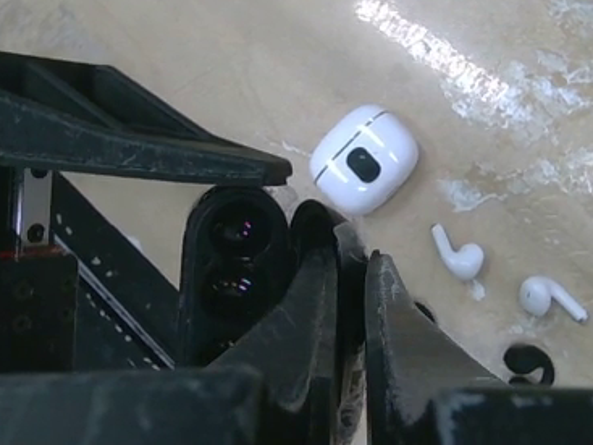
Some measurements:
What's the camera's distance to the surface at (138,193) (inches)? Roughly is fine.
15

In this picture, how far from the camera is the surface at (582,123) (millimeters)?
290

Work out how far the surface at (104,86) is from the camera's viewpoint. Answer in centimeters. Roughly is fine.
18

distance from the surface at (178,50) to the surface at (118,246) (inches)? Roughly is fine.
5

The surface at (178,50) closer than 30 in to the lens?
Yep

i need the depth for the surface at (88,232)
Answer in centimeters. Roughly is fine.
40

